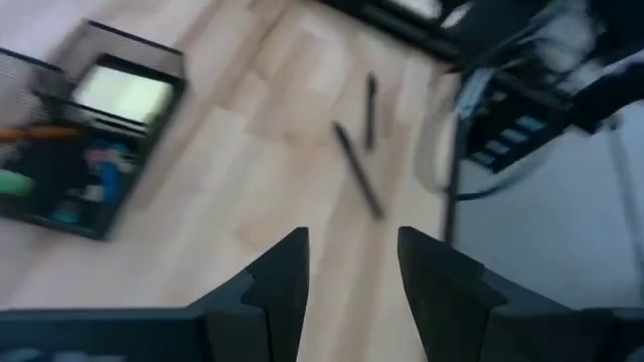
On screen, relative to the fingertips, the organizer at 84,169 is higher.
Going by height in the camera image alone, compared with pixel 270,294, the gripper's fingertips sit higher.
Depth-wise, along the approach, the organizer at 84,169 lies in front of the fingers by 202 mm.
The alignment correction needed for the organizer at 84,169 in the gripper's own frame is 245 mm left and 38 mm down.
